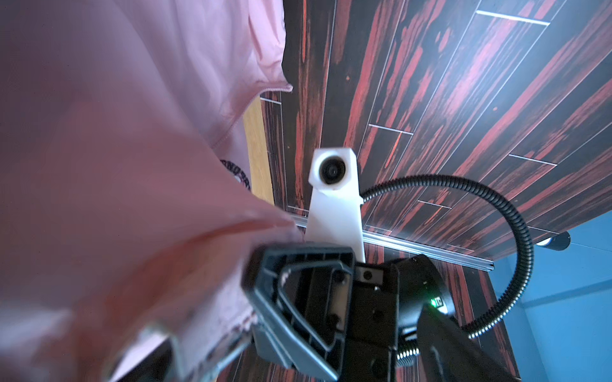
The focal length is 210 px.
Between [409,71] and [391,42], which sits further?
[409,71]

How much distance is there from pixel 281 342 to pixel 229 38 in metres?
0.288

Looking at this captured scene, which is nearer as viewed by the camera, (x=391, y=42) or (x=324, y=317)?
(x=324, y=317)

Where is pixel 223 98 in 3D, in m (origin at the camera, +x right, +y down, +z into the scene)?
(-0.111, -0.109, 0.258)

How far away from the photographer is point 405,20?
367 mm

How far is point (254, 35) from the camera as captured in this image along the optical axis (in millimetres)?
332

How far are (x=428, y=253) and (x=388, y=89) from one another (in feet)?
2.320

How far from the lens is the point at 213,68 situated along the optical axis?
9.09 inches

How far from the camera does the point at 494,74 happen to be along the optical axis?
1.294ft

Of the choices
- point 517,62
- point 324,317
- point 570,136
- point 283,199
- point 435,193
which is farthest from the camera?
point 283,199

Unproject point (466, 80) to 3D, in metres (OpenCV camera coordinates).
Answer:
(0.289, -0.206, 0.412)

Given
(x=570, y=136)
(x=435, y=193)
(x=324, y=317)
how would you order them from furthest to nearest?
(x=435, y=193) > (x=570, y=136) > (x=324, y=317)

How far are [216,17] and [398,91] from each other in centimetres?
36.4

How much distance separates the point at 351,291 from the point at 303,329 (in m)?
0.048

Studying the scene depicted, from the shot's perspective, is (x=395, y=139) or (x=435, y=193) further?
(x=435, y=193)

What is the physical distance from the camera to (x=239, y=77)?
28.2 centimetres

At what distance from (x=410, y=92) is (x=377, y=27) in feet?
0.443

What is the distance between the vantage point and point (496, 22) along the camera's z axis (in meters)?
0.344

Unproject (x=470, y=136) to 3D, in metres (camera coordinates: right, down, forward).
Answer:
(0.354, -0.126, 0.492)

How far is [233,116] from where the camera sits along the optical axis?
0.280 meters

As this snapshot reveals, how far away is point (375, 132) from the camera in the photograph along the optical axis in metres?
0.540

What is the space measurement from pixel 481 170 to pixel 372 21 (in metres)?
0.435

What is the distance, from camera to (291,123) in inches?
22.88
